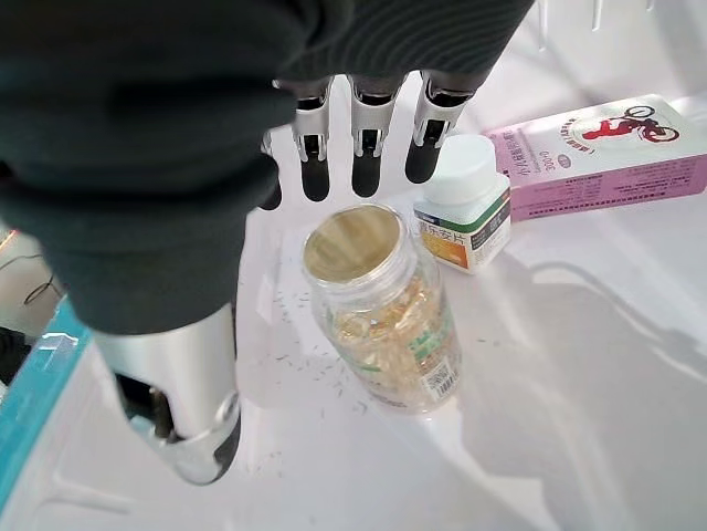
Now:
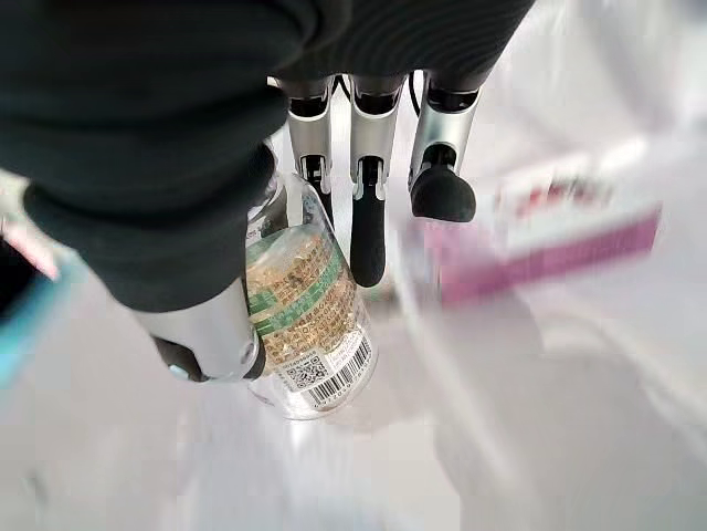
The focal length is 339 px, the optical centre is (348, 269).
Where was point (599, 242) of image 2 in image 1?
[655, 178]
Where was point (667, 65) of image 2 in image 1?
out of view
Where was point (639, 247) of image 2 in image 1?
[692, 187]
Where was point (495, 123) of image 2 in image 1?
[581, 46]
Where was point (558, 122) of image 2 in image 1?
[646, 52]
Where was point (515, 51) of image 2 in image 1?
out of view
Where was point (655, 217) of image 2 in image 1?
out of view
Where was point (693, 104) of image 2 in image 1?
out of view
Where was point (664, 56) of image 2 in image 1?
out of view
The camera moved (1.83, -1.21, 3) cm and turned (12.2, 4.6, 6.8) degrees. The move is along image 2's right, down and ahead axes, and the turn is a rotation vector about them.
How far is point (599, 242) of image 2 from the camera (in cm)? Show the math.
Match in image 1: (655, 178)
Lens distortion: small
With the camera's turn undone = (655, 178) rotated by (-12.2, -4.6, -6.8) degrees = (590, 225)
Shift in y = 225 − 242 = -17 px
Pixels from centre = 225 − 269 = -44 px
Depth = (focal length × move down − pixels from centre × move ahead) / shift = (339 × (-1.21) − (-44) × 3) / (-17) = (-410.19 − (-132)) / (-17) = -278.19 / (-17) = 16.4 cm
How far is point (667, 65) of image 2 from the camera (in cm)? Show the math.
Match in image 1: out of view, so can't triangulate
Depth by eye ≈ 18.5 cm
